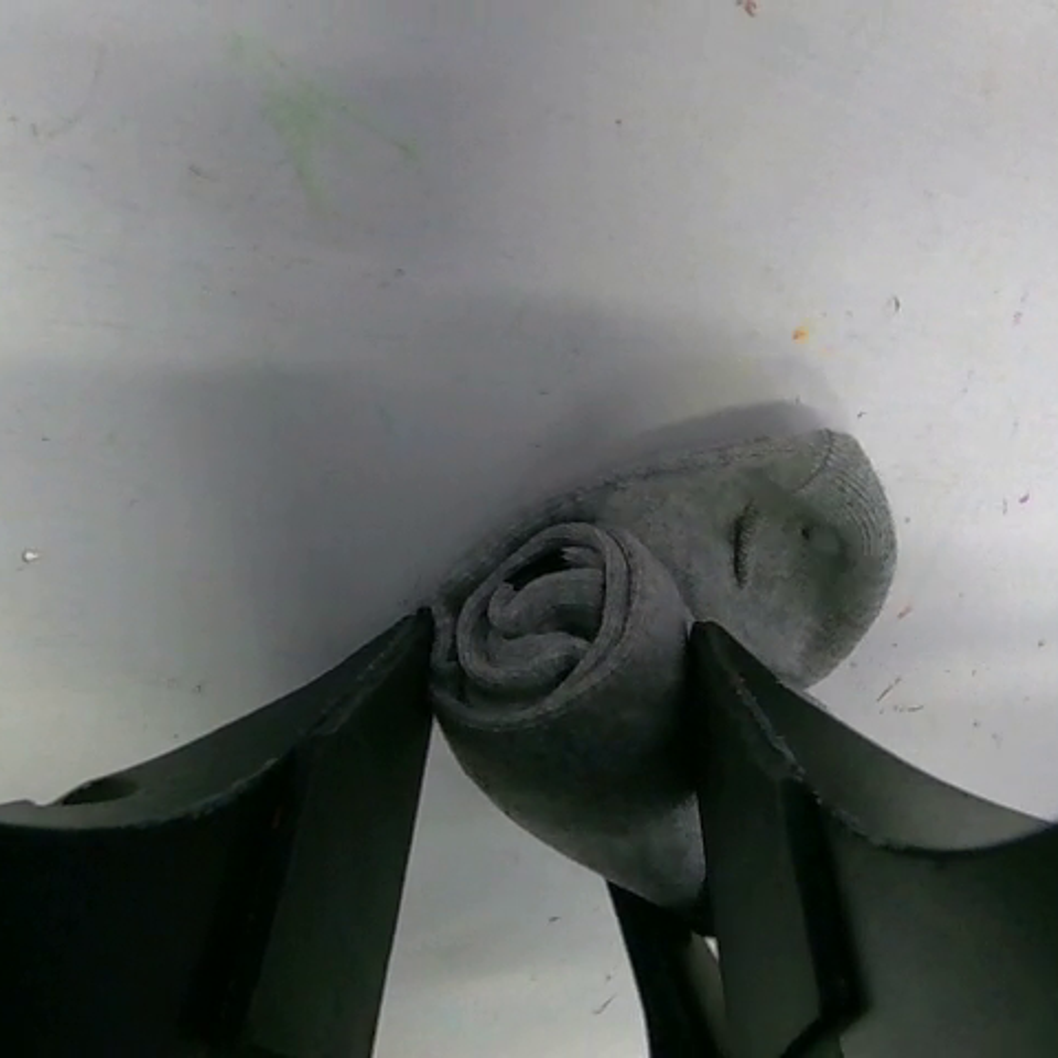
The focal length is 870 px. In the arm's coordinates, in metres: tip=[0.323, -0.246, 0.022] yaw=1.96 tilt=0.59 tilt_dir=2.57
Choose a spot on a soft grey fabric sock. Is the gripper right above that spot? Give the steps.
Soft grey fabric sock: at (765, 538)
Going straight down, the gripper lands at: (559, 637)
Gap right in the image ≈ 0.042 m
Gap up in the image ≈ 0.009 m
Image right, in the arm's axes = (cos(yaw), sin(yaw)) = (cos(1.96), sin(1.96)) = (-0.379, 0.925)
Image up, in the arm's axes = (-sin(yaw), cos(yaw)) = (-0.925, -0.379)
Move = gap right · image right + gap up · image up = 0.042 · (-0.379, 0.925) + 0.009 · (-0.925, -0.379) = (-0.024, 0.035) m
Goal = tip + move = (0.323, -0.246) + (-0.024, 0.035) = (0.299, -0.211) m
Distance to move = √((-0.024)² + 0.035²) = 0.042 m
Lined up (within 0.02 m)? 0.042 ≥ 0.02, so no
